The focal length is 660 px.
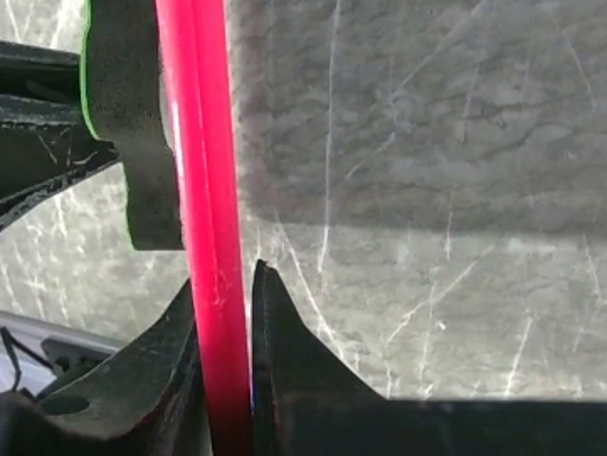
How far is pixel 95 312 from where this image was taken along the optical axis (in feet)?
2.12

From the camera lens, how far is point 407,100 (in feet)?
1.08

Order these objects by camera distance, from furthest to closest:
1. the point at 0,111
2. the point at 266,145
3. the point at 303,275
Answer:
the point at 303,275, the point at 266,145, the point at 0,111

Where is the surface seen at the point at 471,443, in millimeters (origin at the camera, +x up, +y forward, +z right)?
(-10, 33, 8)

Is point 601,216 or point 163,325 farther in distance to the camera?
point 601,216

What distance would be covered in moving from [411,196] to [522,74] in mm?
91

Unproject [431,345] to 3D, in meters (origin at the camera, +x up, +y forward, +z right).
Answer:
(-0.070, 0.403, 0.076)

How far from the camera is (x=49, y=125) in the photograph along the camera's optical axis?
131 mm

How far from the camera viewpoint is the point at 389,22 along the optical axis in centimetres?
31.3

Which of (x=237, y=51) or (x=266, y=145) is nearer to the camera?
(x=237, y=51)

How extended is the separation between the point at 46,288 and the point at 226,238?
2.203ft

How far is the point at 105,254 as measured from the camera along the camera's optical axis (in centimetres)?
57.9

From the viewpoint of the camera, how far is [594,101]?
278 millimetres

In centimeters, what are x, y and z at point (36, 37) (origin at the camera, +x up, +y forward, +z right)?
(14.3, 48.0, -20.2)

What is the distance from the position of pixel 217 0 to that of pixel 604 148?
0.863 feet

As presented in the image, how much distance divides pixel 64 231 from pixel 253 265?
23.3 centimetres

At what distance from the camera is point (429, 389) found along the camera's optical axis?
1.388 ft

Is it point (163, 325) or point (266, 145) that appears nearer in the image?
point (163, 325)

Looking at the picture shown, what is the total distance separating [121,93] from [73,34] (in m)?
0.37

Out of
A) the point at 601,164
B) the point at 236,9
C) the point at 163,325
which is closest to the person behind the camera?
the point at 163,325

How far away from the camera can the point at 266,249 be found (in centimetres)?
44.8

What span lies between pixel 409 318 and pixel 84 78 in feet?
1.01

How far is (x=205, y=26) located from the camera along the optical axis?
61 millimetres
